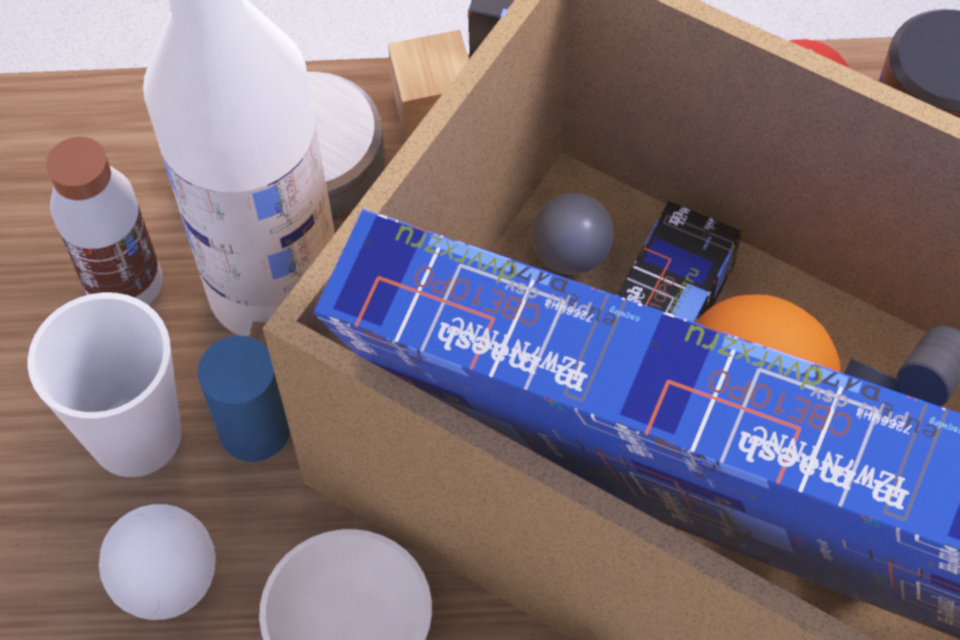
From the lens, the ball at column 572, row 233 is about 0.92 meters away.
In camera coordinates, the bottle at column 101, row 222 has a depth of 0.87 meters.
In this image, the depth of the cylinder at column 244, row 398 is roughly 0.84 meters.
